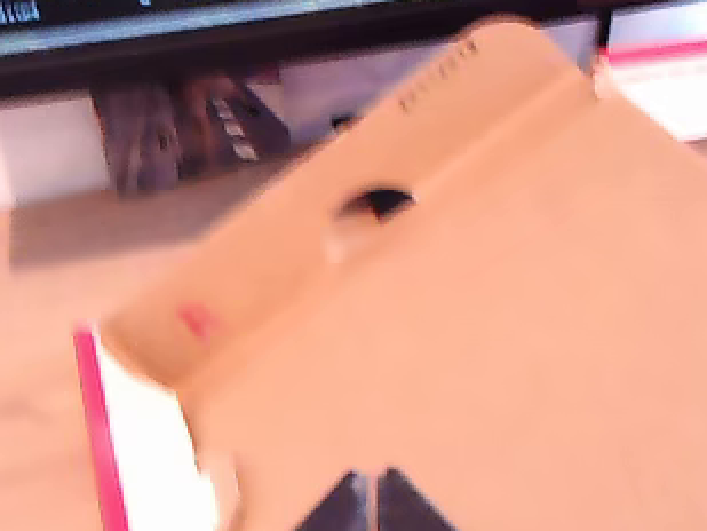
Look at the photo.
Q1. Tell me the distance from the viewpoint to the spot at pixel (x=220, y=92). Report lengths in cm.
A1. It's about 53.9 cm away.

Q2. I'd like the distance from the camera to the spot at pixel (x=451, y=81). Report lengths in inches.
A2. It's about 15.0 in away.

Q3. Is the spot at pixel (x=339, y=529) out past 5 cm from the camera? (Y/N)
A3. Y.

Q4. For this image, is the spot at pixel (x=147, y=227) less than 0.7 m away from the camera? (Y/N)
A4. Y.

